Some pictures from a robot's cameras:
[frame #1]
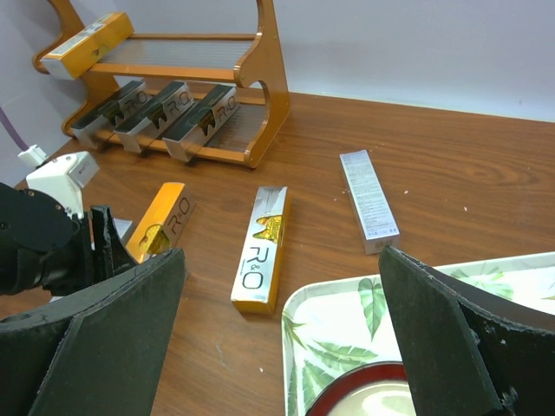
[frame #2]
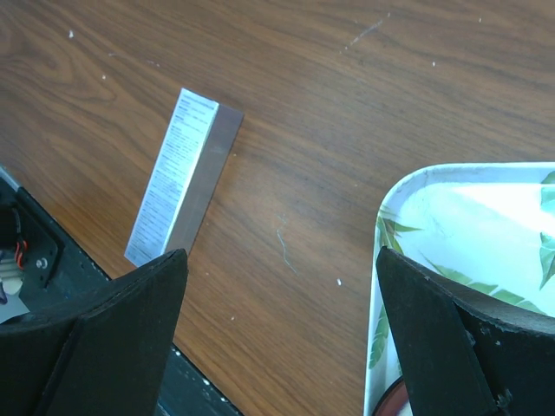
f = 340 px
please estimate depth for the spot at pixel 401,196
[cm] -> 23.8
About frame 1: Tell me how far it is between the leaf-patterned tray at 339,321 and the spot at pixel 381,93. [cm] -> 48.4
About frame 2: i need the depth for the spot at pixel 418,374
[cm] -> 10.3
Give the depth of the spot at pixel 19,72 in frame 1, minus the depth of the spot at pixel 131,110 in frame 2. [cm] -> 31.3
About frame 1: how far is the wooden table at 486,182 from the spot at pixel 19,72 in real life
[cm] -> 89.2
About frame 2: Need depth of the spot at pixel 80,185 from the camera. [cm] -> 41.3
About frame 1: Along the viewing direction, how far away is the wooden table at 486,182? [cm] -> 50.8
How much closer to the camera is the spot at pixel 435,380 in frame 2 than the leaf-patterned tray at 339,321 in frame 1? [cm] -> 31.9
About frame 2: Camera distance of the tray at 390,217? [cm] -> 24.3
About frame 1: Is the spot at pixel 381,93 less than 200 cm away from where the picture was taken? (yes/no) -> Yes
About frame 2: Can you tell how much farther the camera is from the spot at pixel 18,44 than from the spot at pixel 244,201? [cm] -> 15.9
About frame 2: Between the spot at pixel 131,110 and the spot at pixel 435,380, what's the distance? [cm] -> 38.4
